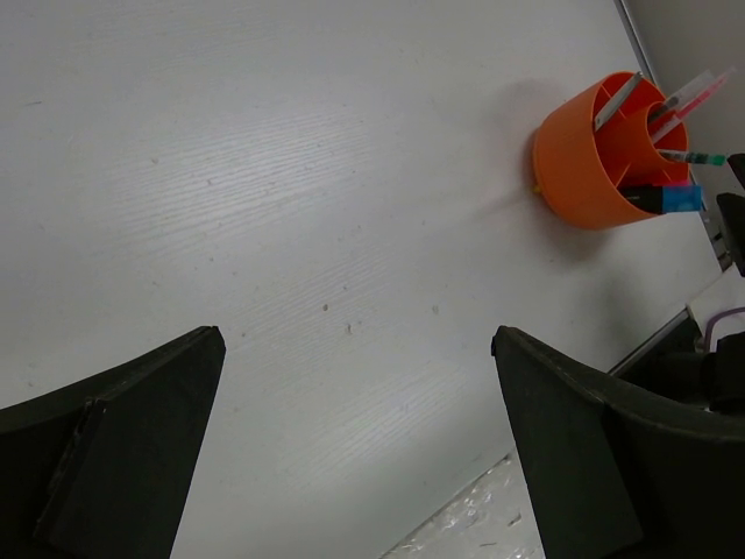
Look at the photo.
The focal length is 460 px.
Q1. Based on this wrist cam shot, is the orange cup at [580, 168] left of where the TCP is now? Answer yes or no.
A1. No

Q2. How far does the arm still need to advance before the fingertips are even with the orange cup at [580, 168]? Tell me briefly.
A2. To be level with the orange cup at [580, 168], the gripper must still advance 28 centimeters.

